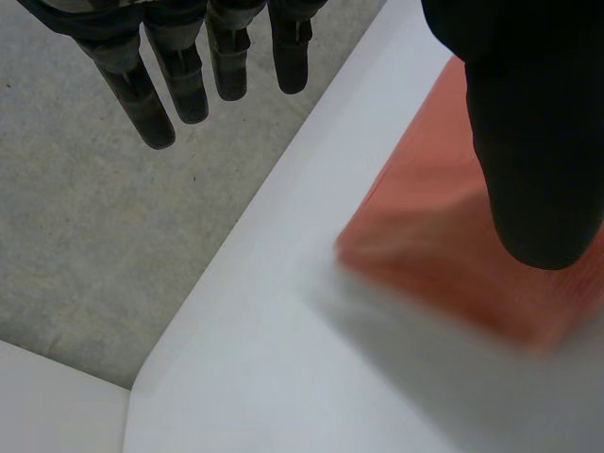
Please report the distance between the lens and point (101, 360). Along the camera's viewing axis, point (101, 360) is 61.3 cm out.
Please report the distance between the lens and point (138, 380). Along the camera's viewing axis, point (138, 380) is 60.7 cm out.
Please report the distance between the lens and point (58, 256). Along the camera's viewing axis, point (58, 256) is 56.7 cm out.
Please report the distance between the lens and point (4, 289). Along the camera's viewing axis, point (4, 289) is 54.9 cm out.
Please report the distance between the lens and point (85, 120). Along the camera's viewing axis, point (85, 120) is 55.0 cm out.
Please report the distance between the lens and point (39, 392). Along the camera's viewing axis, point (39, 392) is 50.9 cm out.
